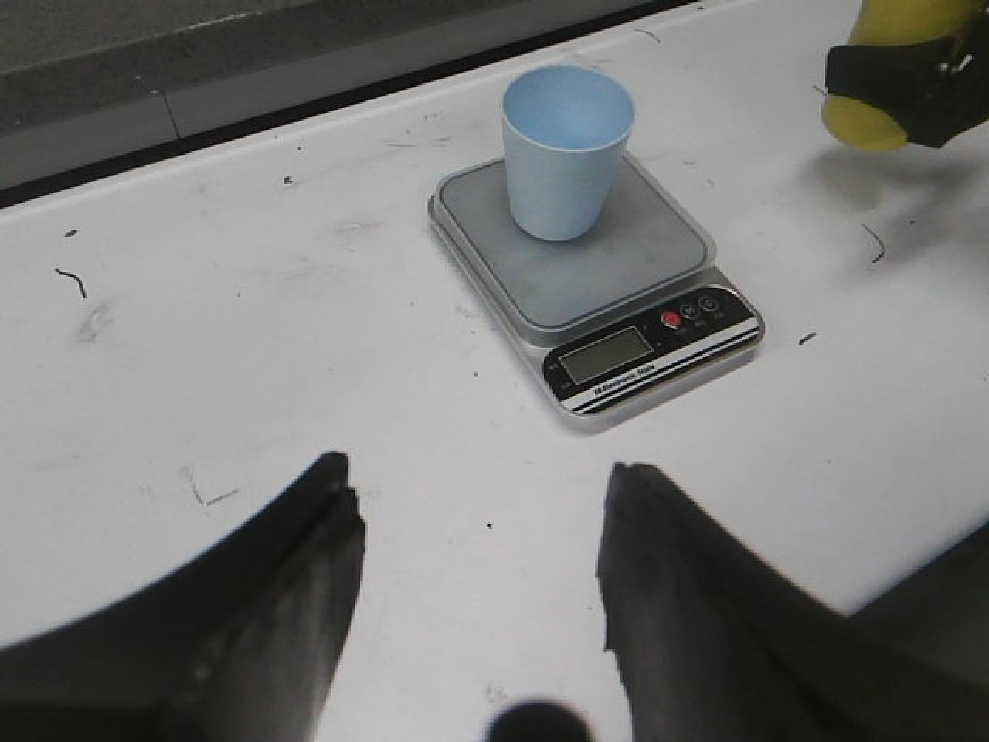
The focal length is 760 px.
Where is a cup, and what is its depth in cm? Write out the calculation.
Position in the image: (567, 116)
Endpoints: (568, 67), (568, 238)
Size in pixels = 238 - 67 = 171 px
Actual size ≈ 10.0 cm
Depth = focal length · actual size / size in pixels = 760 · 10.0 / 171 = 44.4 cm
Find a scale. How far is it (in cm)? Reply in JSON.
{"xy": [623, 317], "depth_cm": 46.0}
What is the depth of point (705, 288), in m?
0.479
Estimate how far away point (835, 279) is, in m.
0.517
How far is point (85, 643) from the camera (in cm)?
6.8
